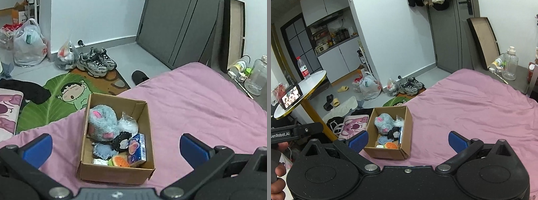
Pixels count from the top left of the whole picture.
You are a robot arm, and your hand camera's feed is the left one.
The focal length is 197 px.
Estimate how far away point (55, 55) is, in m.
1.45
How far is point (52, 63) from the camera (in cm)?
145.8
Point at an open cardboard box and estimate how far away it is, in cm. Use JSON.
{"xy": [116, 172], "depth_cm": 36.9}
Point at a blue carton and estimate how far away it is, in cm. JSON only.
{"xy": [139, 150], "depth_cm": 43.7}
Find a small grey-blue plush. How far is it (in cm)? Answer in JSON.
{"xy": [102, 150], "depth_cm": 45.4}
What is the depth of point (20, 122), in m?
0.99
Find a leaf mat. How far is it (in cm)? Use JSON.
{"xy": [55, 97], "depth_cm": 120.1}
